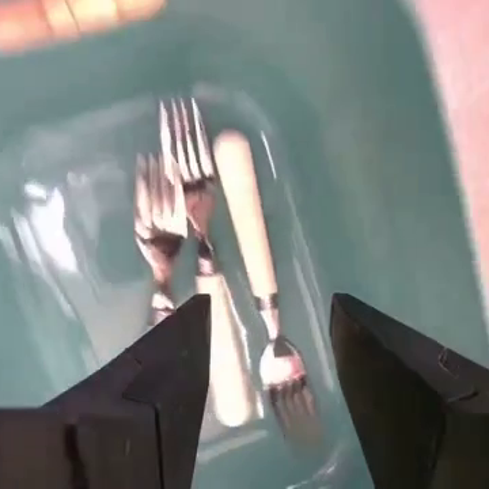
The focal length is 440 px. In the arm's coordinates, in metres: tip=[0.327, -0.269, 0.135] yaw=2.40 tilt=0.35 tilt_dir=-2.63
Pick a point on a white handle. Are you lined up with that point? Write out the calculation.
White handle: pixel (234, 160)
Where the gripper would land: (232, 268)
Error right in the picture ≈ 0.000 m
Error up in the picture ≈ 0.056 m
Picture right, in the arm's axes = (cos(yaw), sin(yaw)) = (cos(2.40), sin(2.40)) = (-0.737, 0.675)
Picture up, in the arm's axes = (-sin(yaw), cos(yaw)) = (-0.675, -0.737)
Move = error right × picture right + error up × picture up = 0.000 × (-0.737, 0.675) + 0.056 × (-0.675, -0.737) = (-0.038, -0.041) m
New position = tip + move = (0.327, -0.269) + (-0.038, -0.041) = (0.289, -0.310) m
Distance to move = √((-0.038)² + (-0.041)²) = 0.056 m
Lined up (within 0.02 m)? 0.056 ≥ 0.02, so no
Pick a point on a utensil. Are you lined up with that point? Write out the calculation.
Utensil: pixel (283, 374)
Where the gripper would land: (232, 268)
Error right in the picture ≈ 0.029 m
Error up in the picture ≈ -0.060 m
Picture right, in the arm's axes = (cos(yaw), sin(yaw)) = (cos(2.40), sin(2.40)) = (-0.737, 0.675)
Picture up, in the arm's axes = (-sin(yaw), cos(yaw)) = (-0.675, -0.737)
Move = error right × picture right + error up × picture up = 0.029 × (-0.737, 0.675) + (-0.060) × (-0.675, -0.737) = (0.019, 0.064) m
New position = tip + move = (0.327, -0.269) + (0.019, 0.064) = (0.346, -0.205) m
Distance to move = √(0.019² + 0.064²) = 0.067 m
Lined up (within 0.02 m)? 0.067 ≥ 0.02, so no
